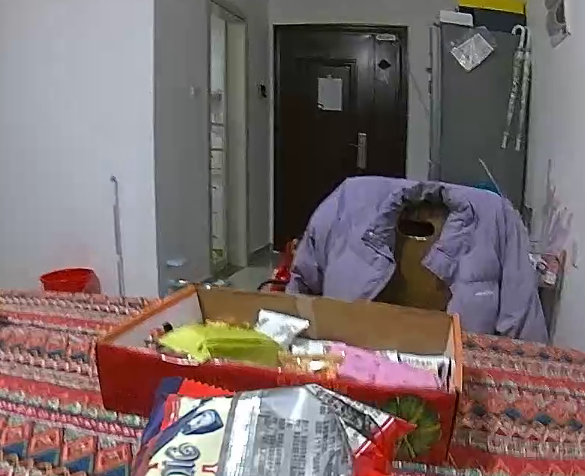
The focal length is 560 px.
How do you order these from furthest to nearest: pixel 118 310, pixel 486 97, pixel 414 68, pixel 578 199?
pixel 414 68, pixel 486 97, pixel 578 199, pixel 118 310

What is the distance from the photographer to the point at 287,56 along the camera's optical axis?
16.218ft

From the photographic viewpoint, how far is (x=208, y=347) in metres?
0.481

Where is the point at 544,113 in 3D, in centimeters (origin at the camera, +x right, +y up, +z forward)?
(121.5, 66.8, 251.1)

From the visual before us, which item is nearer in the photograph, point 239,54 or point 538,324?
point 538,324

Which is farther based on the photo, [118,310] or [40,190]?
[40,190]

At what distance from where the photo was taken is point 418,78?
473.0 centimetres

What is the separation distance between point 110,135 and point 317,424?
3.128m

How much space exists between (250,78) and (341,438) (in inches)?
182.99

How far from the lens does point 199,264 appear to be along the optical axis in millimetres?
3701

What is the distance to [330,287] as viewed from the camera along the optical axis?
4.779ft

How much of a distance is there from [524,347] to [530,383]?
0.129m

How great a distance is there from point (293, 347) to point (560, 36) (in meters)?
2.111

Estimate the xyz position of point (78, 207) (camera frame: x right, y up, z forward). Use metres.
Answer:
(-1.240, 0.220, 3.144)

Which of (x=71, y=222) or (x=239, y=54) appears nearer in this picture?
(x=71, y=222)

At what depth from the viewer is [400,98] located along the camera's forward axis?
4.795 metres

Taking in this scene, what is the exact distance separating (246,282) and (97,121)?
63.35 inches

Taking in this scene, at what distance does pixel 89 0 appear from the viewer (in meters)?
2.909

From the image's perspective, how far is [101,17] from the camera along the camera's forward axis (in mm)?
2914

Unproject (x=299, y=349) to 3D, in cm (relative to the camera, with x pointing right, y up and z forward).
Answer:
(0.8, -12.5, 62.5)

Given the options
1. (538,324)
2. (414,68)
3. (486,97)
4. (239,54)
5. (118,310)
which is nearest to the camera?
(118,310)

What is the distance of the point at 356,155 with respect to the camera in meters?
4.964

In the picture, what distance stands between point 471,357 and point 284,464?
1.977 feet
